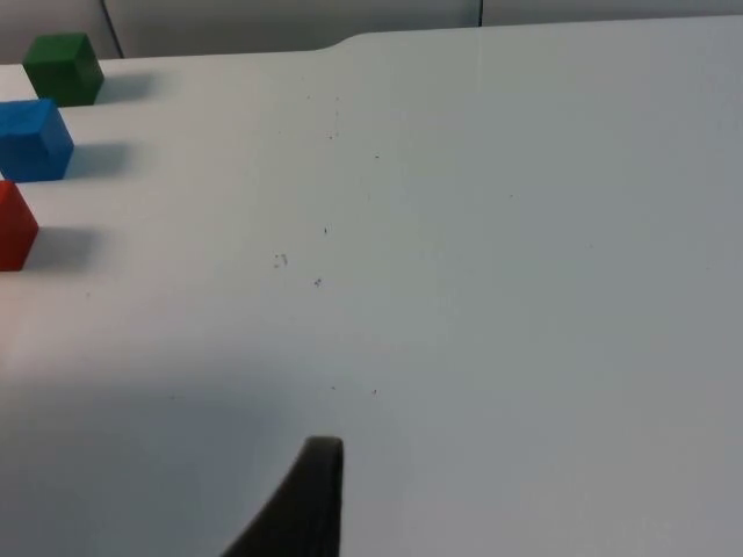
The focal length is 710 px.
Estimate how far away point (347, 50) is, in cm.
73.4
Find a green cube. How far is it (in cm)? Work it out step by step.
Position in the image: (63, 67)
Endpoints: (26, 73), (100, 66)
Size in pixels = sqrt((100 - 26)^2 + (73 - 66)^2) = 74 px
Real size ≈ 6.9 cm
Distance from the camera = focal length * real size / size in pixels = 710 * 6.9 / 74 = 66.2 cm
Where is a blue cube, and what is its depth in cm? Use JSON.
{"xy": [35, 140], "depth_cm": 58.8}
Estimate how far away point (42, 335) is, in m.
0.506
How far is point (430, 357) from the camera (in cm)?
47.0
